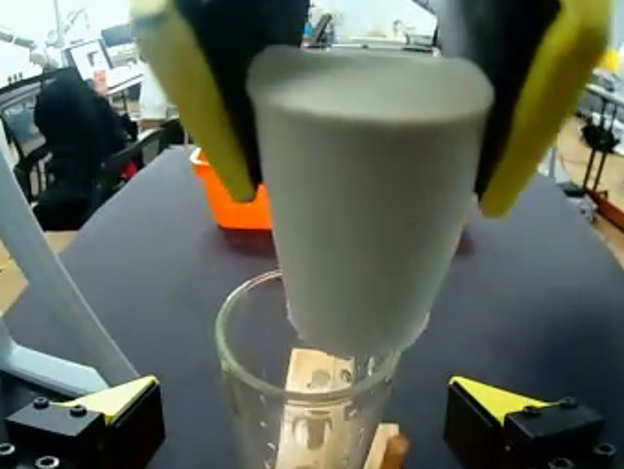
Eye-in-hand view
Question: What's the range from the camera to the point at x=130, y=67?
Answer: approximately 1981 millimetres

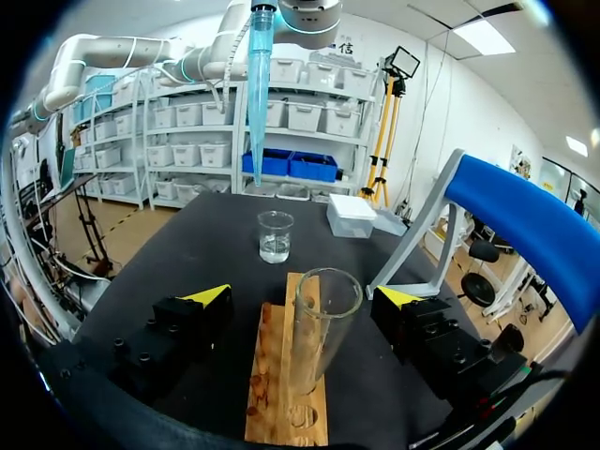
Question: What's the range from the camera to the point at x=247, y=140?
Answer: approximately 1814 millimetres

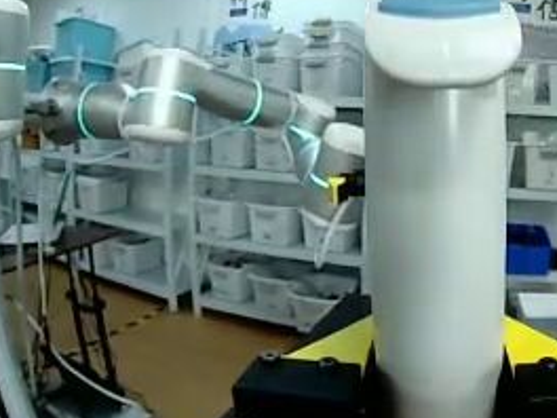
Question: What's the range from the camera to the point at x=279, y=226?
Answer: approximately 2552 millimetres

